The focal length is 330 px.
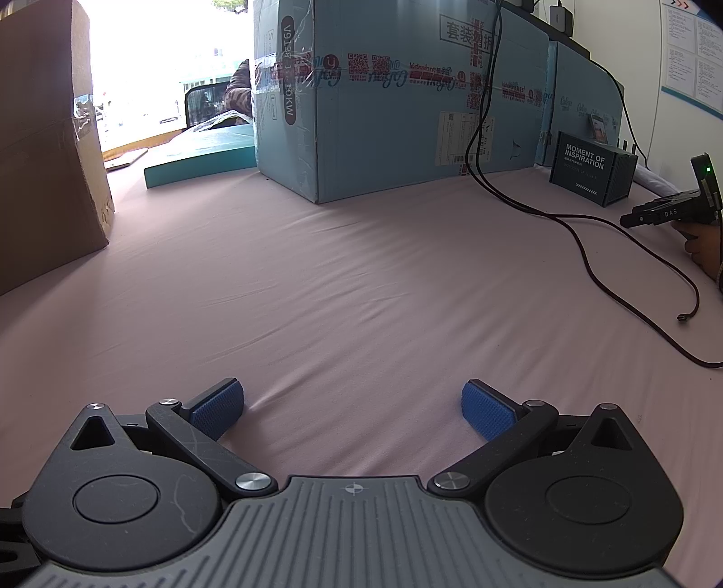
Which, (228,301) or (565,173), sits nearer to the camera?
(228,301)

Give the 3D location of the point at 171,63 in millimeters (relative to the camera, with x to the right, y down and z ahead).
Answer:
(-1815, -2419, 2392)

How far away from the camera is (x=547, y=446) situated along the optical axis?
0.077 metres

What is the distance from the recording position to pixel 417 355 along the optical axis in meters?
0.178

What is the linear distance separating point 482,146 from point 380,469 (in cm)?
47.6

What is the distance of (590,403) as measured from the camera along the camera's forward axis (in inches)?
5.66

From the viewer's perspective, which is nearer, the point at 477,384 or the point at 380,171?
the point at 477,384

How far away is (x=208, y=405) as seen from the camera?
0.343 ft

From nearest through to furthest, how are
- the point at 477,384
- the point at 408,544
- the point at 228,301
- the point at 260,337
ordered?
the point at 408,544 < the point at 477,384 < the point at 260,337 < the point at 228,301

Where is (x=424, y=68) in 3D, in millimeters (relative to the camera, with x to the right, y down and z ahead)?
(85, -273, 317)

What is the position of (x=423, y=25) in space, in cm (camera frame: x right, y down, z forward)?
(8.3, -31.8, 28.2)

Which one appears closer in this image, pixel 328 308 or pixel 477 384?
pixel 477 384

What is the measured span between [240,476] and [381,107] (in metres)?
0.360

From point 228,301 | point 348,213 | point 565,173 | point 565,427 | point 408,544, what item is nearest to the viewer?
point 408,544

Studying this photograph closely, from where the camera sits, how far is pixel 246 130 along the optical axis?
56.5 centimetres

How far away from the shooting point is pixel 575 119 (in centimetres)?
55.1

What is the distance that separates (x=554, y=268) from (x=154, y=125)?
370.5cm

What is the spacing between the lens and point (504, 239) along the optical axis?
0.292 meters

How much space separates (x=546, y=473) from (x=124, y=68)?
384.0cm

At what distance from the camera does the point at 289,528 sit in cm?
4.7

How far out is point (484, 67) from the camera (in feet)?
1.192

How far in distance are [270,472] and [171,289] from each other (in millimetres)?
163

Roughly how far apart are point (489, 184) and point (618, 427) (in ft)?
1.328
